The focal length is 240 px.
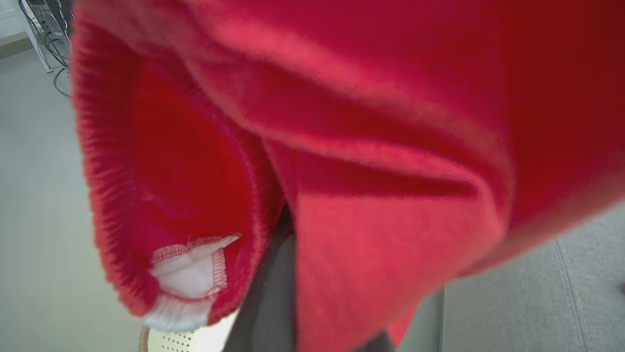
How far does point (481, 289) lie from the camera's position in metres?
0.31

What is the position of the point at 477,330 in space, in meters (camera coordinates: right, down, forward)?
(0.206, 0.193, 0.282)

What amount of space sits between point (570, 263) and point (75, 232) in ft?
3.29

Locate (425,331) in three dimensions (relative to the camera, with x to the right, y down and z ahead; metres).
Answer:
(0.233, 0.319, 0.473)

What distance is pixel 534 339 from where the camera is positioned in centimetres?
20.8

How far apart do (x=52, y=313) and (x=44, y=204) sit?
15.38 inches

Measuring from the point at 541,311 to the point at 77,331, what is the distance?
792mm

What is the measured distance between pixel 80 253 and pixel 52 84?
124.3 centimetres

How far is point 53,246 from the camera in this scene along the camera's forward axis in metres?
0.60

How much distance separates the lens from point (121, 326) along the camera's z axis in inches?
18.96

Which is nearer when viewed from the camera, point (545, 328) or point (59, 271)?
point (545, 328)

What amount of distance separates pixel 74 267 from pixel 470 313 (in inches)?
33.30

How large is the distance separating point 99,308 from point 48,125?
3.176 feet

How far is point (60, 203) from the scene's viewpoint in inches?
27.62

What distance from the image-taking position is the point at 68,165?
2.652ft

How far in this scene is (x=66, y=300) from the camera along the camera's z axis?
51.3 cm

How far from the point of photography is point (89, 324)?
1.585 ft

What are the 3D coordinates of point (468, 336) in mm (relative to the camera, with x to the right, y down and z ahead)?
(205, 210, 297)

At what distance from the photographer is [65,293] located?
0.52 meters
